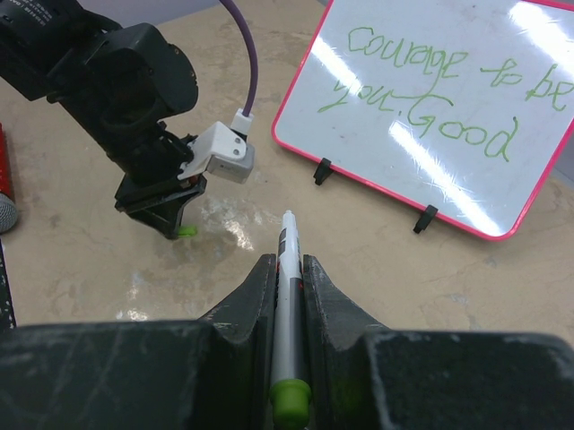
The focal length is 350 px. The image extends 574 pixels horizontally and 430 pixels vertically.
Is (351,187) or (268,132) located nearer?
(351,187)

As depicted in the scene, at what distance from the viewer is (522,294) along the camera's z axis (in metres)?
0.409

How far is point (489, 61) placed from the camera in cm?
42.4

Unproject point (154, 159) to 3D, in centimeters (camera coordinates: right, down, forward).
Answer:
(-13.8, -6.1, 34.9)

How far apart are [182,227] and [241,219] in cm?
7.8

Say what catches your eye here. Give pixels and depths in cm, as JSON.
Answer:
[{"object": "pen", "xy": [287, 313], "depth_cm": 10.7}, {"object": "glossy whiteboard", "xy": [430, 99], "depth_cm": 44.6}]

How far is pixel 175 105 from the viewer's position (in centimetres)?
28.4

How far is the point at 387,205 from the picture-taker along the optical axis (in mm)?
481

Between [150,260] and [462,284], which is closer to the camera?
[462,284]

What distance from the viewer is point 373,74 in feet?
1.551

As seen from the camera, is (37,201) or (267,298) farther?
(37,201)

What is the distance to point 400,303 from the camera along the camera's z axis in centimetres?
40.7

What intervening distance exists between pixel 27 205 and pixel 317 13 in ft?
2.151

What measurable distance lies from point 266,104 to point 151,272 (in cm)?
33.4

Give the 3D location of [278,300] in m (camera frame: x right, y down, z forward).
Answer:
(-0.005, 0.026, 0.115)

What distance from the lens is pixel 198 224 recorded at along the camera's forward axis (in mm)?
473

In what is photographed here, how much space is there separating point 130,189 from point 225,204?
14.3 centimetres

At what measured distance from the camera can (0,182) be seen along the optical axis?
0.481 meters
